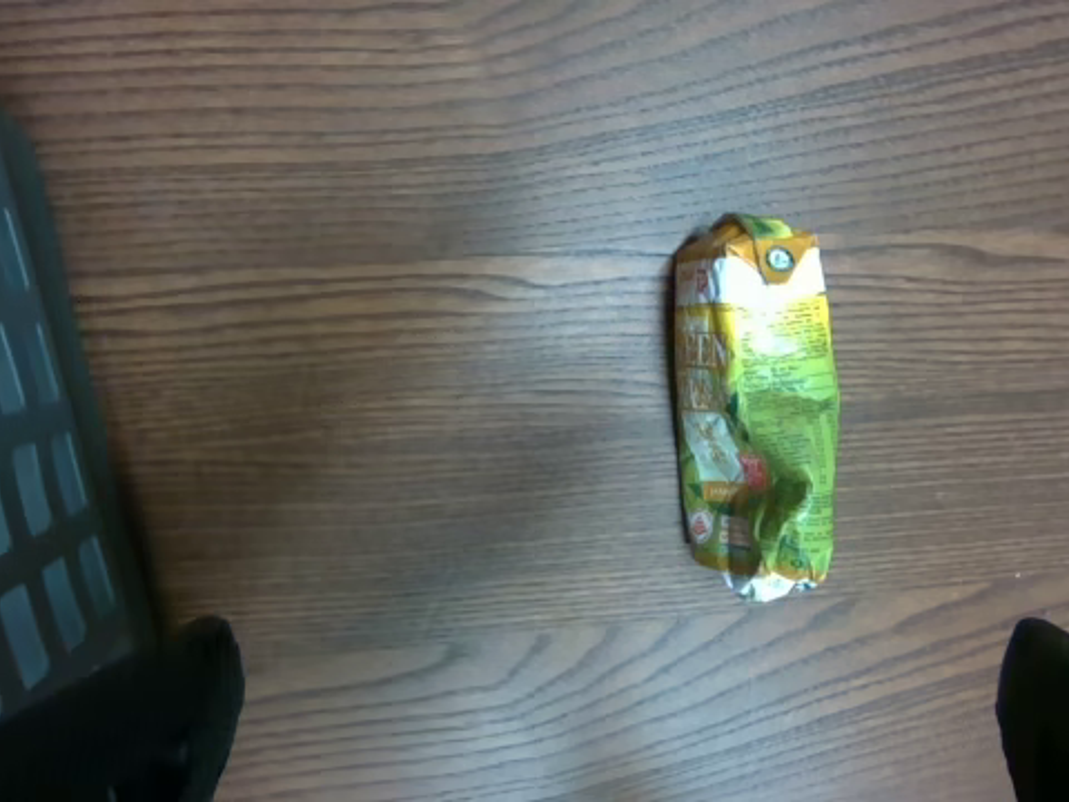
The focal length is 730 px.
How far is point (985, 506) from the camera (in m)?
0.33
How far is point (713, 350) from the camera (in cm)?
26.3
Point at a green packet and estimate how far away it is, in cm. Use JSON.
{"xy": [756, 379], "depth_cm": 25.8}
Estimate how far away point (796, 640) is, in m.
0.33
